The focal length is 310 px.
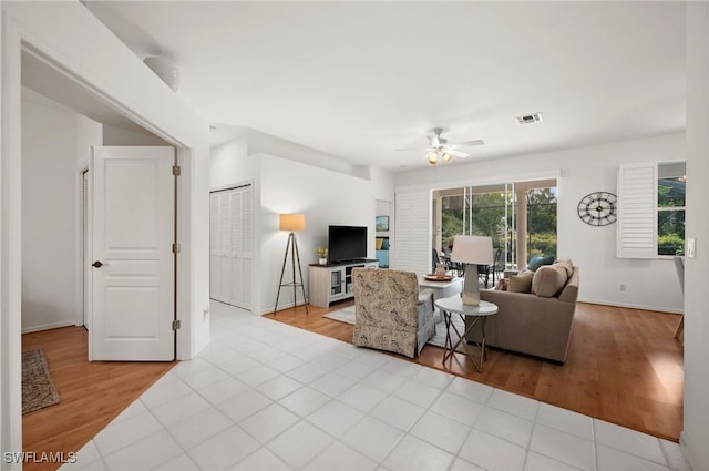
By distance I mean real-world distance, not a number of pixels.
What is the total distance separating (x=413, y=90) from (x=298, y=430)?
3.30 meters

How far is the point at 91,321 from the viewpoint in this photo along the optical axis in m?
2.91

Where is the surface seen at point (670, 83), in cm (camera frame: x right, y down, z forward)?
(327, -157, 316)

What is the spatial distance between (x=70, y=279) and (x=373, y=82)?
4.64m

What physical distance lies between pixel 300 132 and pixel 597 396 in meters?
4.62

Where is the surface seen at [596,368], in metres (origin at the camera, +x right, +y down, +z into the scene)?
(2.25, 1.23, 2.84)

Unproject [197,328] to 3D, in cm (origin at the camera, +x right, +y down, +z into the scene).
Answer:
(-161, 96, 315)

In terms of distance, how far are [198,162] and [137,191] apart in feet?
2.03

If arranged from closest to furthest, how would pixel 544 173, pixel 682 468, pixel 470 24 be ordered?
pixel 682 468, pixel 470 24, pixel 544 173

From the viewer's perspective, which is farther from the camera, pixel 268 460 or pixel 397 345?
pixel 397 345

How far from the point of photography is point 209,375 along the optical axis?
105 inches

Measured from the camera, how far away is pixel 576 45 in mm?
2537

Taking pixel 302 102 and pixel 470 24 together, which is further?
pixel 302 102

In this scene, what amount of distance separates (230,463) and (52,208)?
4284mm

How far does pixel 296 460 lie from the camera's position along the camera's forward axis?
169 centimetres

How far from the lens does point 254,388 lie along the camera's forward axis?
2465 millimetres

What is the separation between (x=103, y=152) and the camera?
2887 millimetres

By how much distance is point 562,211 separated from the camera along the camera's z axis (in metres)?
5.67

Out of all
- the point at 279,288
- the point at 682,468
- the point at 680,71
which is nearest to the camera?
the point at 682,468

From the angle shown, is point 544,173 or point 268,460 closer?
point 268,460

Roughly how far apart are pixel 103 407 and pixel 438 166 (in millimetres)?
6750

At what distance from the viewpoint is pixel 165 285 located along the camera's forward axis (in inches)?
117

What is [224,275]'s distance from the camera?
5391mm
